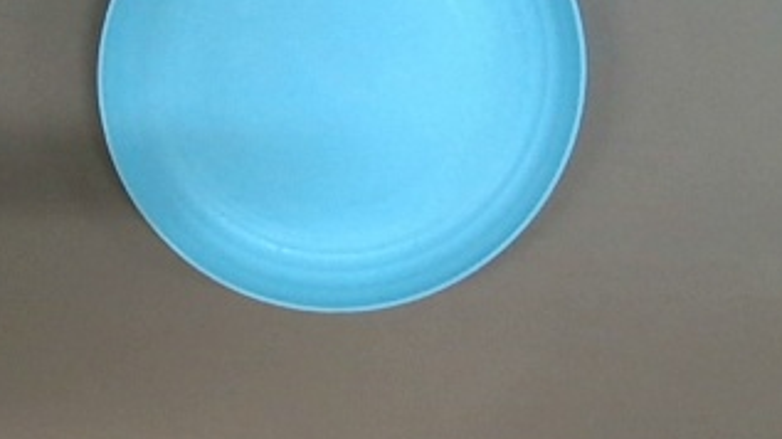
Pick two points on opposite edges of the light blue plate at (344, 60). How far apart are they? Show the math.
Actual size ~ 20.1 cm
Edge pixels: (99, 72), (583, 72)
Size in the image = 583 - 99 = 484 px
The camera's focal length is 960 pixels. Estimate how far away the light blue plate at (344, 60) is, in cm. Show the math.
Depth = focal length * actual size / size in the image = 960 * 20.1 / 484 = 39.9 cm
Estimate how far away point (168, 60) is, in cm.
40.4
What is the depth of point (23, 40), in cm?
40.8
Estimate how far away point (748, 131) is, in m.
0.41
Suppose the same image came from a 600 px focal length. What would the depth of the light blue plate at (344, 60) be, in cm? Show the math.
Depth = focal length * actual size / size in the image = 600 * 20.1 / 484 = 24.9 cm
